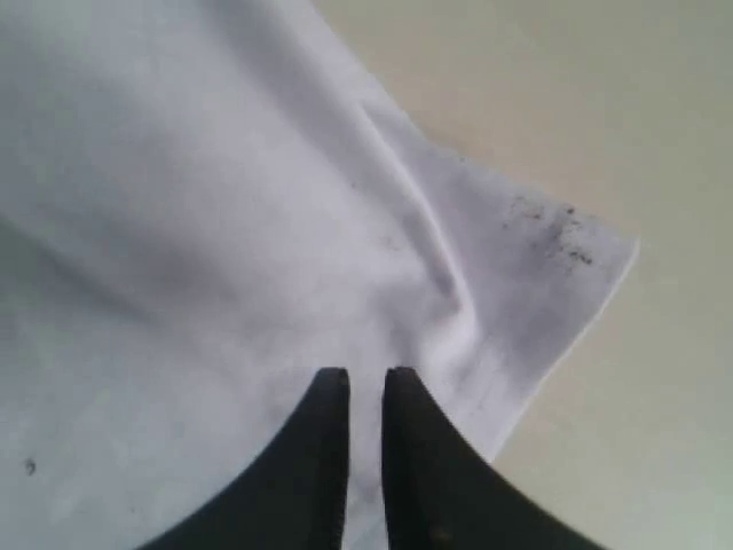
true distance the white cloth at (228, 229) to the spot at pixel (557, 364) (centimeters): 10.4
the white cloth at (228, 229) z distance from camera (centimeters): 15.0
the spot at pixel (242, 107) depth (centimeters): 15.4
closer one (the spot at pixel (557, 364), the spot at pixel (93, 405)): spot at pixel (93, 405)
depth at the spot at pixel (576, 407) (centimeters): 17.0
the spot at pixel (173, 484) depth estimate (centimeters): 14.5
